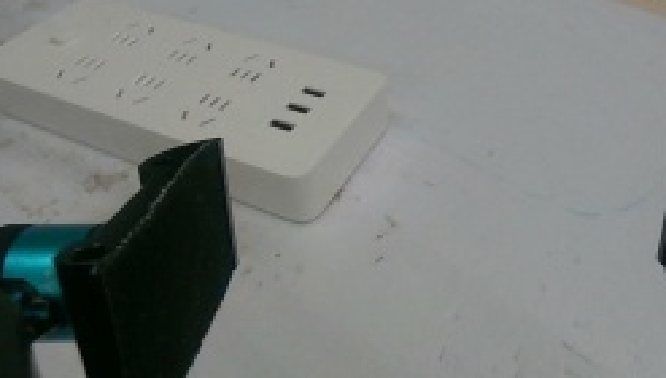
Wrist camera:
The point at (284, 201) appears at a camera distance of 263 mm.
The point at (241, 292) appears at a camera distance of 245 mm.
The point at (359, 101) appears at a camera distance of 283 mm.
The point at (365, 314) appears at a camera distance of 231 mm.
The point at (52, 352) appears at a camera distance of 236 mm.
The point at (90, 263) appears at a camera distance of 75 mm.
